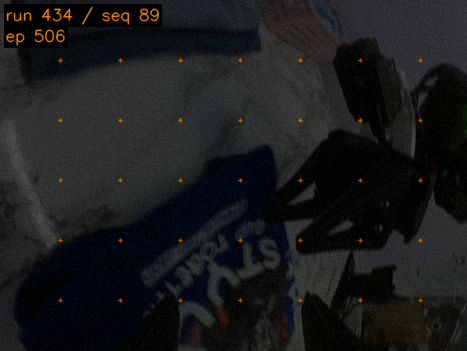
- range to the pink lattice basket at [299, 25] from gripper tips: 38.8 cm
